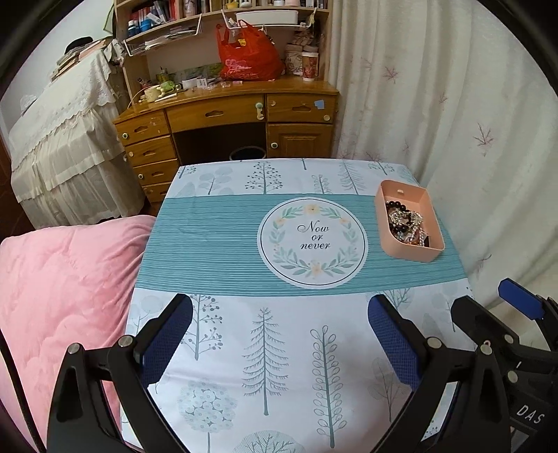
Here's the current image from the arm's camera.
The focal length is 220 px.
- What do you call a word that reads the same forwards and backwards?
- A palindrome
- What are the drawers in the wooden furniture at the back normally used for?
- Storing things
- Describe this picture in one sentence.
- A black robotic gripper reaches over a table covered with a tree-patterned cloth, with a small pink tray on it and a wooden desk with drawers behind.
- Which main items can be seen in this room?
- Table with patterned cloth, pink tray, wooden desk, red bag, curtain, pink fabric, black gripper
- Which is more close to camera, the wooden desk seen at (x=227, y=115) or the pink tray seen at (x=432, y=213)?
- The nearer one is the pink tray.
